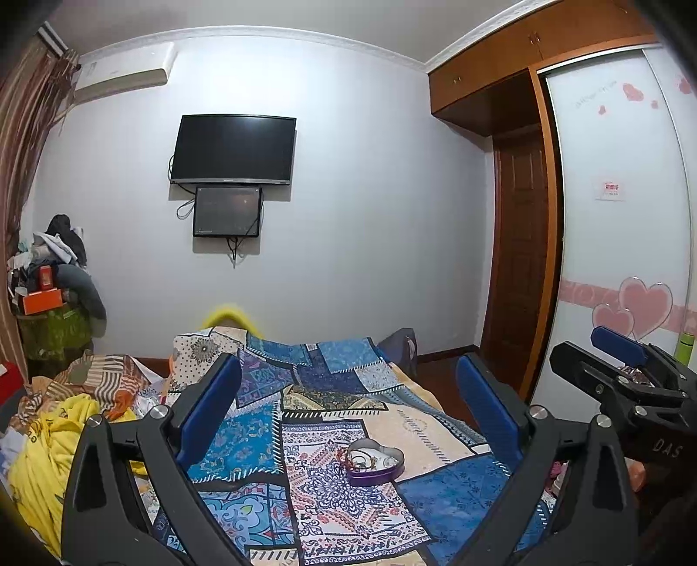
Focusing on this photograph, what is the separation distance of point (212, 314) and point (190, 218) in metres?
0.59

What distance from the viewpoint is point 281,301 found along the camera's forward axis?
1599 millimetres

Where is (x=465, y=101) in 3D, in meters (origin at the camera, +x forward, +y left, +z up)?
(1.445, -0.820, 1.269)

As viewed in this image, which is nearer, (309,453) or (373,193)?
(309,453)

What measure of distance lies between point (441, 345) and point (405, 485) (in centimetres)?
195.2

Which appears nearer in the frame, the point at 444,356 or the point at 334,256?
the point at 334,256

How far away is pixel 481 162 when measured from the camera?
2.02m

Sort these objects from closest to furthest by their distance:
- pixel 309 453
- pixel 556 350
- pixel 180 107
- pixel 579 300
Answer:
pixel 556 350 < pixel 309 453 < pixel 579 300 < pixel 180 107

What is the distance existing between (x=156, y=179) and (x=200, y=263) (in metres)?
0.60

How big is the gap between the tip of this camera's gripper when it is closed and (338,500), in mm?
326

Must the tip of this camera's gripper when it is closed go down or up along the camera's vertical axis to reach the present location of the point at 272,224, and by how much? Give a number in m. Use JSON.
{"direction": "up", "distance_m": 0.371}

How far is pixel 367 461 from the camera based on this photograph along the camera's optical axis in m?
0.37

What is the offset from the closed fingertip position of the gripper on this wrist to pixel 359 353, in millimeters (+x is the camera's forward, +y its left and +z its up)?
(837, -37, -235)

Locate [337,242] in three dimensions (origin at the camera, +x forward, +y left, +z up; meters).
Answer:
(1.670, 0.071, 0.243)

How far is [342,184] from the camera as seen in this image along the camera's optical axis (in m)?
1.62

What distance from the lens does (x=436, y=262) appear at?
6.465ft

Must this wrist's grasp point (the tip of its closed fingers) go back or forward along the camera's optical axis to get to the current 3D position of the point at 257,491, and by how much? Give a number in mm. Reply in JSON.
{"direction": "forward", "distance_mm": 135}

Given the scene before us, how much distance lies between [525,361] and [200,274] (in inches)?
92.60

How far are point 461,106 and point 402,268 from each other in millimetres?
1324

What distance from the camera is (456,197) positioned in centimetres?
196.0

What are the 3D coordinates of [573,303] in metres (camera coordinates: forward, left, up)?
(0.906, -1.033, -0.103)

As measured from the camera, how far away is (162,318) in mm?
1339

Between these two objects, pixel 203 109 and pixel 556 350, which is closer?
pixel 556 350

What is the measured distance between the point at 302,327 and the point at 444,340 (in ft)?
3.97

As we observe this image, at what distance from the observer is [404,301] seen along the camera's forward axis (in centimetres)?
191.7

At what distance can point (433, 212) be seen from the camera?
6.226ft

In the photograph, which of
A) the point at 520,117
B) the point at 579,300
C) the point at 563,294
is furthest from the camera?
the point at 520,117
